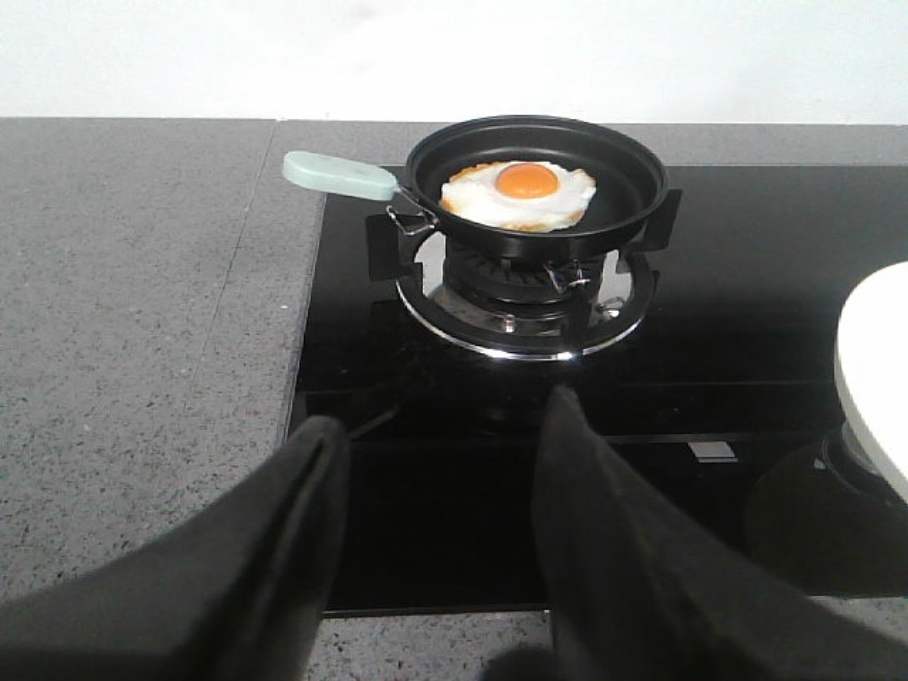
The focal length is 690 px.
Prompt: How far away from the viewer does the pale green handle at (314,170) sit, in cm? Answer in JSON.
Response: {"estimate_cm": 37.0}

